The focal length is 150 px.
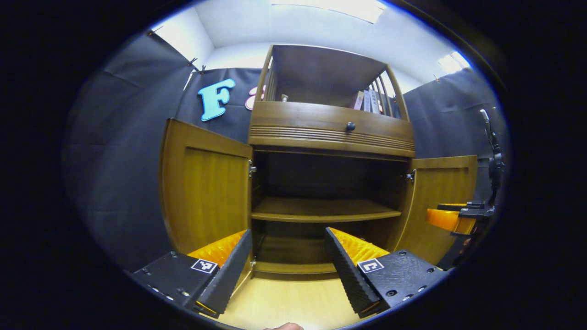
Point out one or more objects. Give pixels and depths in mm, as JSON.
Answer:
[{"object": "wooden shoe cabinet", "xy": [330, 133], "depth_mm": 375}, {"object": "dark round knob", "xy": [350, 126], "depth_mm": 367}]

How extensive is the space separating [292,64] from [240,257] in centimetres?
81.6

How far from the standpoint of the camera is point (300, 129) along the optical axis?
371 mm

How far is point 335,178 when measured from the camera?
2.350 feet

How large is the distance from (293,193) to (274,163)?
0.19 m

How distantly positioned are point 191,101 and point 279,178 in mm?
803

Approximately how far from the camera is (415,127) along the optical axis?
0.38 m

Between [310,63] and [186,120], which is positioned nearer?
[310,63]

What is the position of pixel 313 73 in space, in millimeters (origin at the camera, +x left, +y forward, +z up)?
(-111, 621, 559)

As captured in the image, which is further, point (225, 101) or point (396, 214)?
point (225, 101)

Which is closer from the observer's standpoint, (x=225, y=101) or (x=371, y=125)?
(x=371, y=125)

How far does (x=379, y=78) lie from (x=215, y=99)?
0.99 meters

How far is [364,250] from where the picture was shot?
88 millimetres

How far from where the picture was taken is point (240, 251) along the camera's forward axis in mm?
101

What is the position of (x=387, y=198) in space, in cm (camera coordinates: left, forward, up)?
(-39.8, 50.7, -15.0)

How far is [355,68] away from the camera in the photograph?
1.767 ft

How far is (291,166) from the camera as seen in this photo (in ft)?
2.34

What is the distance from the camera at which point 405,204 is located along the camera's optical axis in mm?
379
